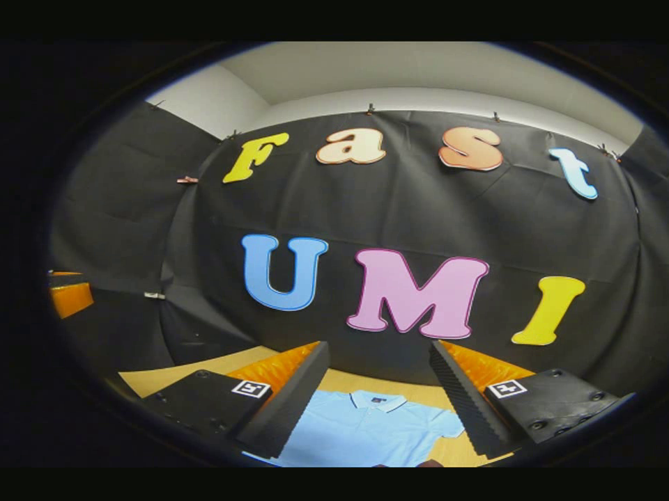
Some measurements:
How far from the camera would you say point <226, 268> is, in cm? About 71 cm.
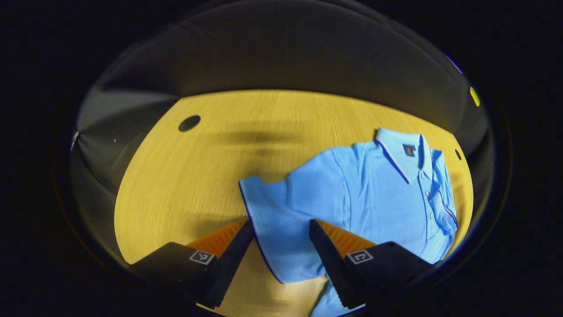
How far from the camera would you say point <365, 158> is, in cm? About 19 cm.
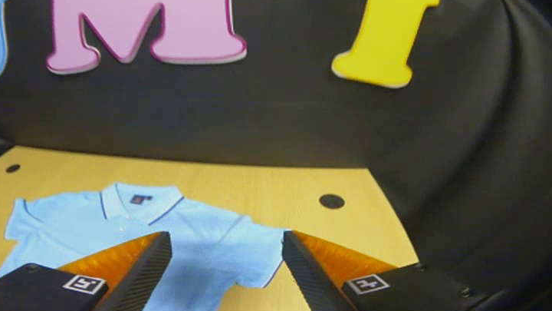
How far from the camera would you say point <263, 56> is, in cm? About 36 cm.
